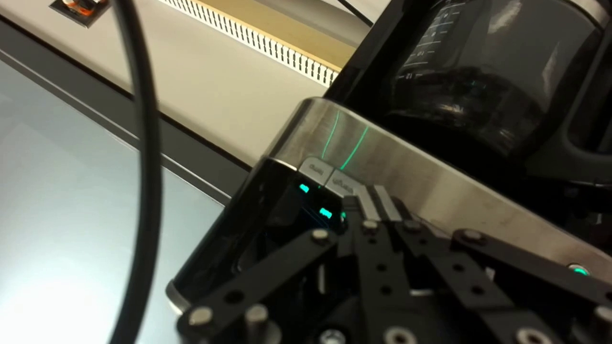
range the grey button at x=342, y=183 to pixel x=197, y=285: 9 cm
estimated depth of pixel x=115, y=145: 73 cm
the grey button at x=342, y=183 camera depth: 18 cm
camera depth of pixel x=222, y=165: 59 cm
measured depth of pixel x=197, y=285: 17 cm
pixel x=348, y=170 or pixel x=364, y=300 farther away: pixel x=348, y=170
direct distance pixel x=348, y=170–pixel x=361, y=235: 7 cm
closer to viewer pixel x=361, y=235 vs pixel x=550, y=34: pixel x=361, y=235
